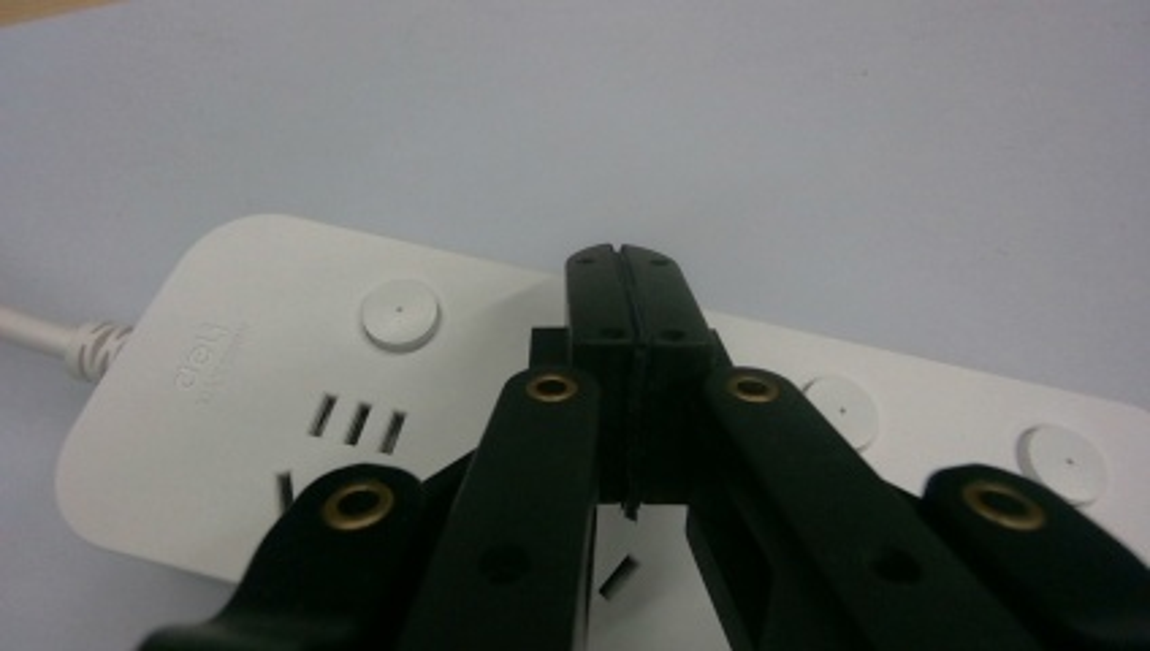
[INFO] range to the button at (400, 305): 11.2 centimetres
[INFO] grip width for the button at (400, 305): 1.4 centimetres
